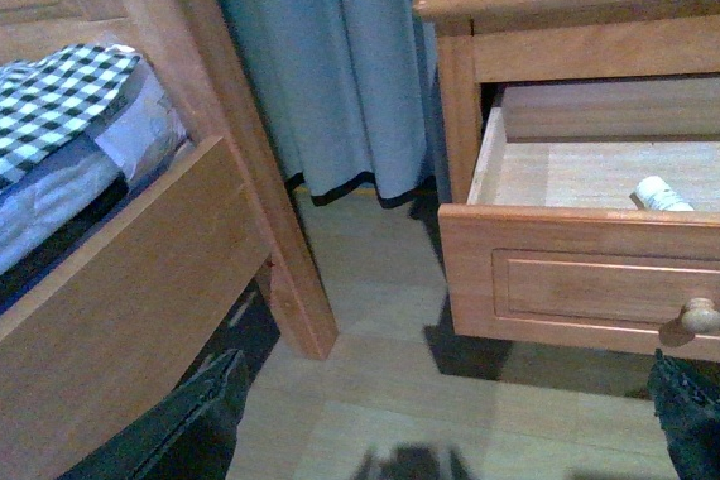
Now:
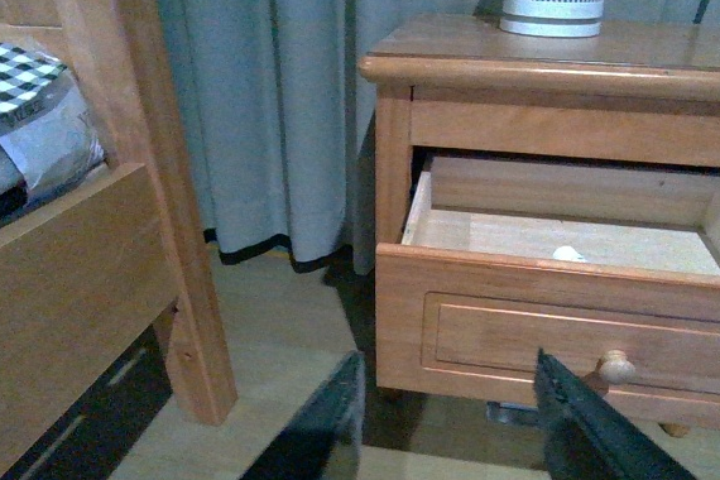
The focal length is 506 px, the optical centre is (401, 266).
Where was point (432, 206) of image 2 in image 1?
[508, 140]
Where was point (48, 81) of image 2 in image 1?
[126, 76]
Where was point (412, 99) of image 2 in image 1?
[473, 33]
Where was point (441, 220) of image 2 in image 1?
[517, 155]
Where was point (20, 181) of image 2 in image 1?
[119, 173]
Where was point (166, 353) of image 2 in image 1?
[269, 300]
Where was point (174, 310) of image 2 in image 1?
[270, 264]
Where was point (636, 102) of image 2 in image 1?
out of view
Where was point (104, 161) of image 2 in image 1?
[187, 138]
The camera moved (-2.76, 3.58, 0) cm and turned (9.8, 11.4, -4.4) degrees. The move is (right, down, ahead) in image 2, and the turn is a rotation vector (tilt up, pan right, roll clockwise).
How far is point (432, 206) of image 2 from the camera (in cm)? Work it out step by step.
In image 1: (508, 140)
Lens distortion: small
With the camera's turn undone = (508, 140) rotated by (-9.8, -11.4, 4.4) degrees = (410, 235)
Shift in y = 235 − 206 = 29 px
Pixels from centre = 235 − 266 = -31 px
Depth = (focal length × move down − pixels from centre × move ahead) / shift = (506 × 3.58 − (-31) × 0) / 29 = (1811.48 − 0) / 29 = 1811.48 / 29 = 62.5 cm
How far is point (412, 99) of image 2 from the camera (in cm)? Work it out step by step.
In image 1: (473, 33)
Lens distortion: small
With the camera's turn undone = (473, 33) rotated by (-9.8, -11.4, 4.4) degrees = (384, 135)
Shift in y = 135 − 99 = 36 px
Pixels from centre = 135 − 266 = -131 px
Depth = (focal length × move down − pixels from centre × move ahead) / shift = (506 × 3.58 − (-131) × 0) / 36 = (1811.48 − 0) / 36 = 1811.48 / 36 = 50.3 cm
